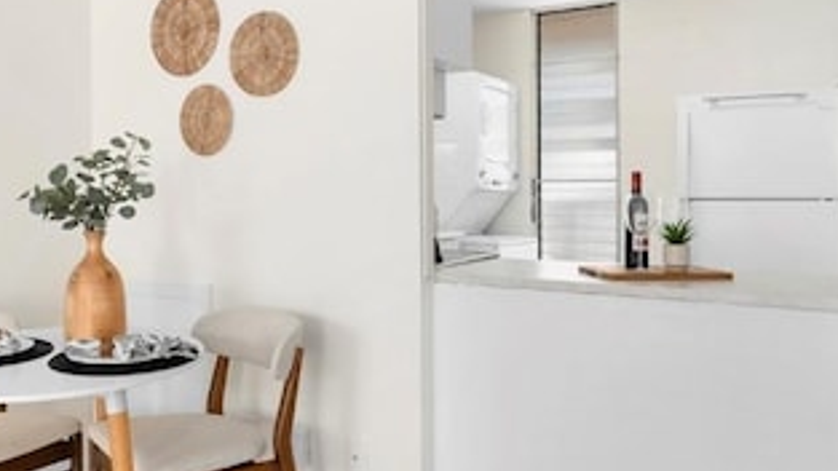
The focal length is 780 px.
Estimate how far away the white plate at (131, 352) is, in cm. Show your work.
Opposite edges: (63, 354), (200, 347)
Physical size ≈ 37.9 cm
Size in the image = √((200 − 63)² + (354 − 347)²) = 137 px
Distance from the camera = focal length × physical size ÷ size in the image = 780 × 37.9 ÷ 137 = 215.8 cm
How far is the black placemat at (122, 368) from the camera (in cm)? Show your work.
Opposite edges: (48, 363), (187, 364)
Physical size ≈ 36.3 cm
Size in the image = √((187 − 48)² + (364 − 363)²) = 139 px
Distance from the camera = focal length × physical size ÷ size in the image = 780 × 36.3 ÷ 139 = 203.7 cm
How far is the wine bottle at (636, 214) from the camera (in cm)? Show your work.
Opposite edges: (638, 171), (636, 270)
Physical size ≈ 32.5 cm
Size in the image = √((638 − 636)² + (270 − 171)²) = 99 px
Distance from the camera = focal length × physical size ÷ size in the image = 780 × 32.5 ÷ 99 = 256.1 cm
